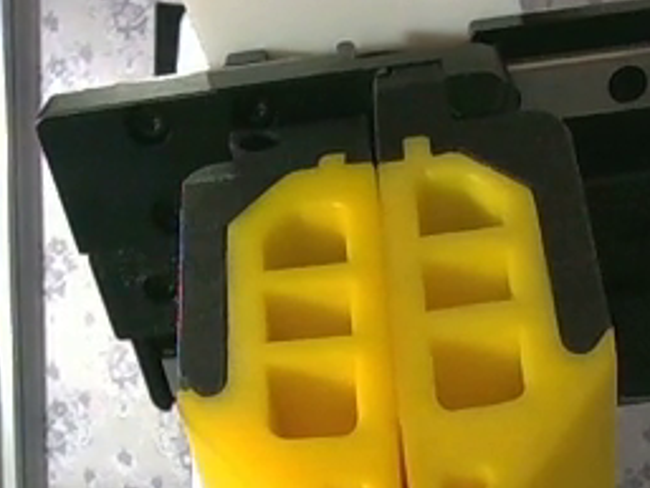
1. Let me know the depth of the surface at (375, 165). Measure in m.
0.148 m
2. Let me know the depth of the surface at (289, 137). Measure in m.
0.151 m
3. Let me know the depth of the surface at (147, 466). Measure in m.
0.781 m
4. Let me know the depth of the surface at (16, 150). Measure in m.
0.745 m
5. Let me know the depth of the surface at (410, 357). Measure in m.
0.112 m
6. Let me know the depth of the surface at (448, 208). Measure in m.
0.131 m
